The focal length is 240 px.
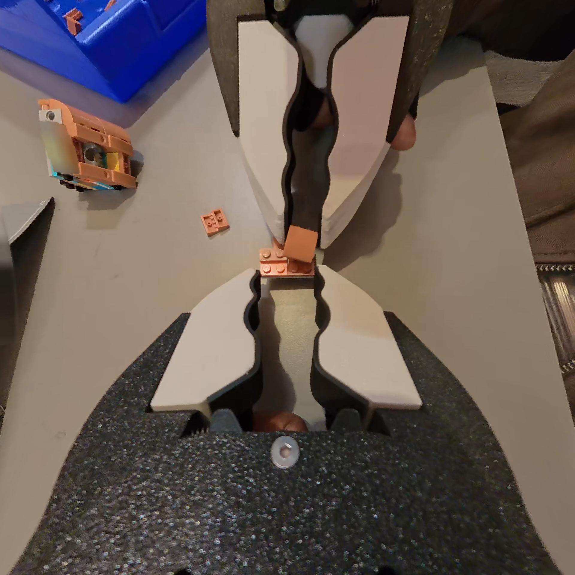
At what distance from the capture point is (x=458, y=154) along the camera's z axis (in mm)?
175

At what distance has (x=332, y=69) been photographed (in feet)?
0.324

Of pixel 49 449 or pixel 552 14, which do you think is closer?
pixel 49 449

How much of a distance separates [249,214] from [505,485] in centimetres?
17.4

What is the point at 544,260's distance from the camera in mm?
159

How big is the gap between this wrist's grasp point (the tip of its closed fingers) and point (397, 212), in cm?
9.0

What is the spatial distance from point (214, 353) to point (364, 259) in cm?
11.7

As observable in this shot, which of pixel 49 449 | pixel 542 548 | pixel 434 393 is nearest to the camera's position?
pixel 542 548

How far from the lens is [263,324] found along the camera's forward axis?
15.1 centimetres

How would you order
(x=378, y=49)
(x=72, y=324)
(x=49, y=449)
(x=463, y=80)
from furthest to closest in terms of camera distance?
1. (x=463, y=80)
2. (x=72, y=324)
3. (x=49, y=449)
4. (x=378, y=49)

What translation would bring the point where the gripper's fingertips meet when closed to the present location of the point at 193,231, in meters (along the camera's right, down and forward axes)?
(-0.068, -0.032, 0.033)

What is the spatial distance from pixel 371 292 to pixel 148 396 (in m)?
0.127

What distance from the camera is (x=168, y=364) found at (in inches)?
2.87

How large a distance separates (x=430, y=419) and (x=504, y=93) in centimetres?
29.6

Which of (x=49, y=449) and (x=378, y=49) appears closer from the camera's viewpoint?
(x=378, y=49)

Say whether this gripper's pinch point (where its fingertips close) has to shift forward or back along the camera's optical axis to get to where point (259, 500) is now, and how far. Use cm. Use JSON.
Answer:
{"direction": "back", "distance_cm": 10.1}

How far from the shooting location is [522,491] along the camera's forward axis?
0.377 feet

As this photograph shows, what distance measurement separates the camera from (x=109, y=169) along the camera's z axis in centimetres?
18.5

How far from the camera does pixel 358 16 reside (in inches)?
3.80

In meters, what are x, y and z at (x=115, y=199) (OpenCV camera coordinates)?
(-0.137, -0.070, 0.192)

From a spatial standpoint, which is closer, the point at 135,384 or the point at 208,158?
the point at 135,384

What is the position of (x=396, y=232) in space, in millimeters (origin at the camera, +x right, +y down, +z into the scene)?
(73, -37, 162)

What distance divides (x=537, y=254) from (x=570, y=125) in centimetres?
10.3

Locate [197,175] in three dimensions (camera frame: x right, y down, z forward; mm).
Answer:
(-72, -89, 192)

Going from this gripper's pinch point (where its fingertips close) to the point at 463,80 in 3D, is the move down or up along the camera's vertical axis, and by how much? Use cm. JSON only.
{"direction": "up", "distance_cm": 15.8}

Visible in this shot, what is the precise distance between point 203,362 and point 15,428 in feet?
0.549

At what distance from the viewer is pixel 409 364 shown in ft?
0.239
